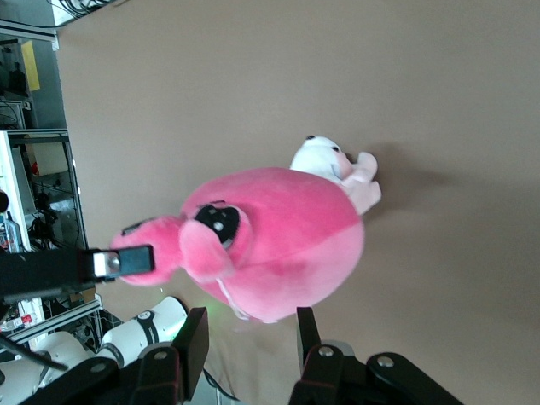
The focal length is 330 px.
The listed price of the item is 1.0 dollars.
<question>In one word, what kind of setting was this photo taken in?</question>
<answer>Lab</answer>
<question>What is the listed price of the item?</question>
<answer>The listed price is 1.0 dollars.</answer>
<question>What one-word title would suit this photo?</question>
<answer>Plush</answer>
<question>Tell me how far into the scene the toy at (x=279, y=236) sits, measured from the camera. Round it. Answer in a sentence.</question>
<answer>Along the camera's viewing axis, the toy at (x=279, y=236) is 11 inches out.</answer>
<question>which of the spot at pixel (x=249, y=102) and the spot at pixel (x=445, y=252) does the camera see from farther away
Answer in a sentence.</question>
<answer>Of the pair the spot at pixel (x=249, y=102) and the spot at pixel (x=445, y=252), the one farther out is the spot at pixel (x=249, y=102).</answer>
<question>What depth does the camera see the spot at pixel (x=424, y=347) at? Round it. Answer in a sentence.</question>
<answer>The spot at pixel (x=424, y=347) appears at a camera distance of 24 inches.</answer>
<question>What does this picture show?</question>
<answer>A pink plush item and a small white plush figure are in front of a plain beige surface, with black gripper fingers and robotic equipment around the edges.</answer>
